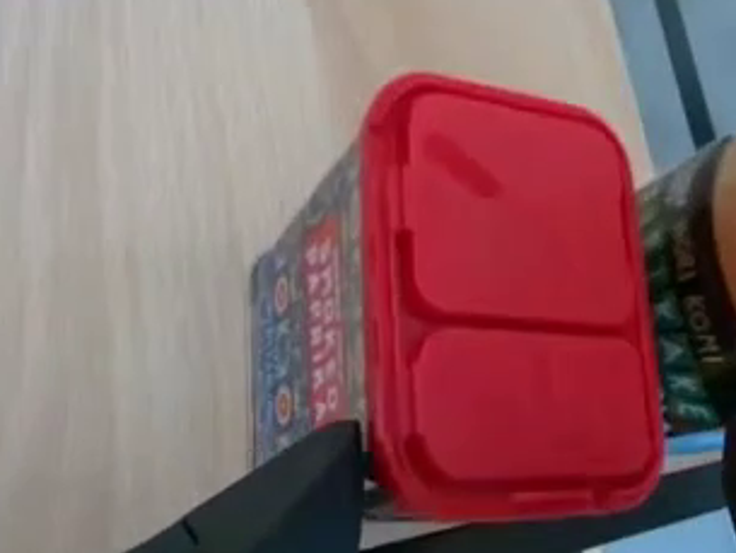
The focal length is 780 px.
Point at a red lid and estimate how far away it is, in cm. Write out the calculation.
Location: (515, 433)
Opposite edges: (506, 92), (517, 517)
Apparent span = sqrt((517 - 506)^2 + (517 - 92)^2) = 425 px
Physical span ≈ 6.2 cm
Depth = focal length * physical span / apparent span = 780 * 6.2 / 425 = 11.4 cm
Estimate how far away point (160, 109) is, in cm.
17.7
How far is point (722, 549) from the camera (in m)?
1.422
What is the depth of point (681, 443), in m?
0.142
